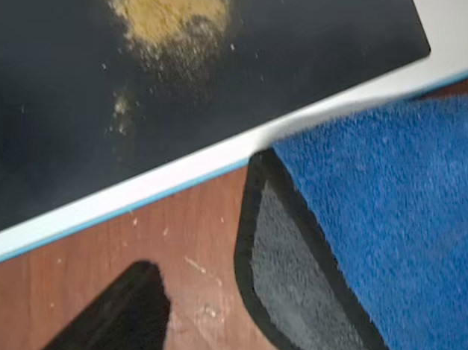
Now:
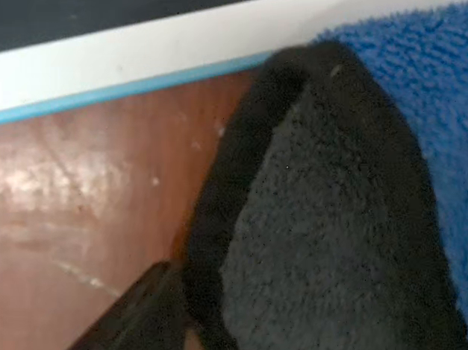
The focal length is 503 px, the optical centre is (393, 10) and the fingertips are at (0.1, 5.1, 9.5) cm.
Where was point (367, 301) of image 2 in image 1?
[312, 277]
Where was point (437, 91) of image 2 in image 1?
[312, 163]
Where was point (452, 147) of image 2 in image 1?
[324, 191]
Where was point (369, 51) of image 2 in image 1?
[286, 149]
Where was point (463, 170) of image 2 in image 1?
[332, 203]
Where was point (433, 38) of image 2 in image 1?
[308, 140]
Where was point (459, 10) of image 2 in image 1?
[320, 125]
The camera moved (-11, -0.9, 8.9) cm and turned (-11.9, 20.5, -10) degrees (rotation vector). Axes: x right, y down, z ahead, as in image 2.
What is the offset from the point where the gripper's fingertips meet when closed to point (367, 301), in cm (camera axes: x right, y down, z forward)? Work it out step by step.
In image 1: (312, 277)
Lens distortion: small
Without the rotation = (312, 277) rotated by (11.9, -20.5, 10) degrees = (82, 147)
Disparity in x = 82 - 367 = -285 px
Pixels from centre = 82 - 393 = -311 px
Depth = (focal length * move right - pixels from centre * move ahead) / disparity = (503 * (-11) - (-311) * 8.9) / (-285) = (-5533 - (-2767.9)) / (-285) = -2765.1 / (-285) = 9.7 cm
Right of the camera: about -0.5 cm
Down from the camera: about 5.2 cm
Offset = (right, down, depth) - fingertips = (-0.5, 5.2, 9.7) - (0.1, 5.1, 9.5) = (-0.6, 0.1, 0.2) cm
Would closing now pinch that exact spot? yes
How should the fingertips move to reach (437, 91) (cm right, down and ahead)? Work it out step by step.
In image 1: (312, 163)
Lens distortion: small
Without the rotation = (312, 163) rotated by (11.9, -20.5, 10) degrees = (95, 32)
Disparity in x = 95 - 437 = -342 px
Pixels from centre = 95 - 393 = -298 px
Depth = (focal length * move right - pixels from centre * move ahead) / disparity = (503 * (-11) - (-298) * 8.9) / (-342) = (-5533 - (-2652.2)) / (-342) = -2880.8 / (-342) = 8.4 cm
Right of the camera = (x - centre x) * depth / focal length = (437 - 393) * 8.4 / 503 = 0.7 cm
Down from the camera = (y - centre y) * depth / focal length = (91 - 10) * 8.4 / 503 = 1.4 cm
Offset = (right, down, depth) - fingertips = (0.7, 1.4, 8.4) - (0.1, 5.1, 9.5) = (0.6, -3.7, -1.1) cm
Would closing now pinch that exact spot? no
